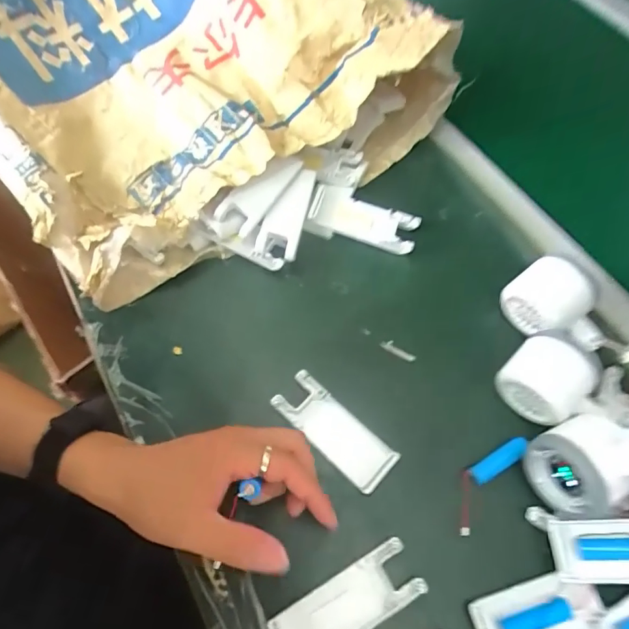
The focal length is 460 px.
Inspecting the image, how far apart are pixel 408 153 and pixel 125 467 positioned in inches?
16.23

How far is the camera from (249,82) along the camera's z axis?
1.638 ft

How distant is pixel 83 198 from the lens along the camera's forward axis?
1.479ft

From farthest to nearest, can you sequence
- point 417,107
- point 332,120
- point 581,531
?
1. point 417,107
2. point 332,120
3. point 581,531

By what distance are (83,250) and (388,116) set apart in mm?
359

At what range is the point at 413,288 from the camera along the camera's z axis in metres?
0.45

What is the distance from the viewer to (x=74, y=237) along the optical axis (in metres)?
0.42

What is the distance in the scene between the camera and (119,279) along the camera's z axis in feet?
1.43

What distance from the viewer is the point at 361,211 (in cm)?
46.3

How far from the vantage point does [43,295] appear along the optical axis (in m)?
0.99

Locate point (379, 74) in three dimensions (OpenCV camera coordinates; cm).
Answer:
(6.2, -22.8, 43.7)

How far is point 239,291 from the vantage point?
44.8 cm

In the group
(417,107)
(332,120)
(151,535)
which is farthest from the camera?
(417,107)

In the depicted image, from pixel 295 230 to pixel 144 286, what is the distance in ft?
0.51

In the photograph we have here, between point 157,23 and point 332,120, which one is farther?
point 157,23

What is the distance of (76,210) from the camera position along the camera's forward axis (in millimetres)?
436

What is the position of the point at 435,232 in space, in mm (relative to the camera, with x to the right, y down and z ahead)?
(124, -85, 474)

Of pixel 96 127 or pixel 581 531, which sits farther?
pixel 96 127

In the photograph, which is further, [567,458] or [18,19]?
[18,19]

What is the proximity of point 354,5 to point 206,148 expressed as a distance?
0.20 meters

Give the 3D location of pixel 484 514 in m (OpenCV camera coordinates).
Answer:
(0.128, 0.151, 0.349)

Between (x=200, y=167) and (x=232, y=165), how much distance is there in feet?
0.11

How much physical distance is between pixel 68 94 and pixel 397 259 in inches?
15.91
